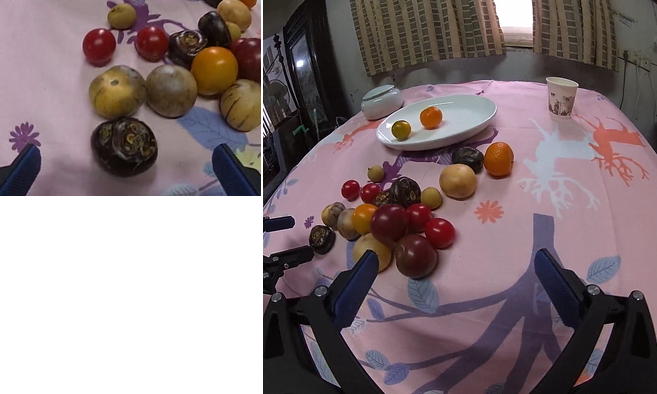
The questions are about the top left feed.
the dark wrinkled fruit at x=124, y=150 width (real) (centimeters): 4
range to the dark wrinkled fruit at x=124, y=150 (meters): 0.13
